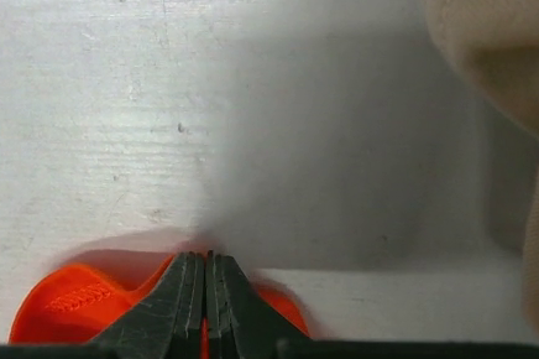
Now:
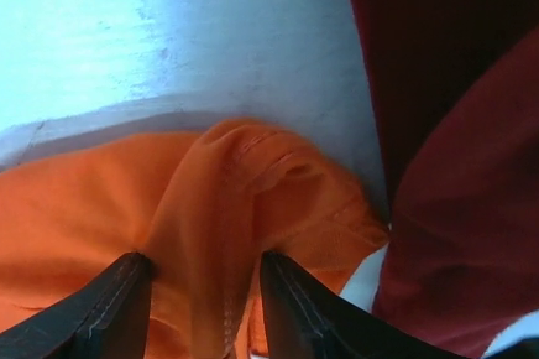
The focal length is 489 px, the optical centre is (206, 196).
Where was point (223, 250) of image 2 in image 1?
out of view
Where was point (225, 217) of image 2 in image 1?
out of view
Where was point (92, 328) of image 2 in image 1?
on the gripper
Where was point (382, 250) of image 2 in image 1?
out of view
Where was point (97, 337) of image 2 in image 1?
on the gripper
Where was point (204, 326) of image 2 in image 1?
out of view
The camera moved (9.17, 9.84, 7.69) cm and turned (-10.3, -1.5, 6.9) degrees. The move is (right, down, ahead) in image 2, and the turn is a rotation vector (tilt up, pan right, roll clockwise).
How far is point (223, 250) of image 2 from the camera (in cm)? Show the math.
In image 1: out of view, so can't triangulate
Estimated depth ≈ 13.4 cm
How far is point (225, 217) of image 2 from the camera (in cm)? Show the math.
In image 1: out of view, so can't triangulate
Estimated depth ≈ 13.0 cm
